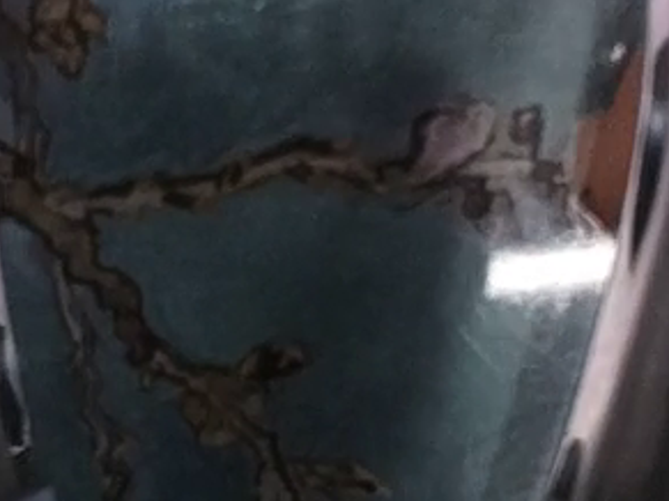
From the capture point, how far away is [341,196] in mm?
73

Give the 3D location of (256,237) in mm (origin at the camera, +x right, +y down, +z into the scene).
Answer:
(-7, -1, 73)

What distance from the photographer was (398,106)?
2.81 inches

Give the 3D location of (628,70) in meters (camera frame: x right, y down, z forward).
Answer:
(0.029, -0.018, 0.072)

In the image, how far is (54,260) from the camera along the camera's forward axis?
7.1 centimetres

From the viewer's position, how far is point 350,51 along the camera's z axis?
69mm

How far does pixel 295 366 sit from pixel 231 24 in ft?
0.110

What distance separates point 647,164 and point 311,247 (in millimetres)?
34

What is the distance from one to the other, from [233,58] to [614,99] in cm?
3.6

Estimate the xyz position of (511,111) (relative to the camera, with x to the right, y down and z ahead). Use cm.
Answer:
(1.7, -1.3, 7.2)

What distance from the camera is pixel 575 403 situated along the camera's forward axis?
0.081 metres

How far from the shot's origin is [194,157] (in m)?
0.070

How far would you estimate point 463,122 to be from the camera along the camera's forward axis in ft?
0.238

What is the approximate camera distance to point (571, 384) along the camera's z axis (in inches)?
3.21

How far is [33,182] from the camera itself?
0.066m

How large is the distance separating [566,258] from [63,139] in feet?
0.163

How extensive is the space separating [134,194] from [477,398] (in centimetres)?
4.1

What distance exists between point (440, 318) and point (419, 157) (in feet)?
0.054
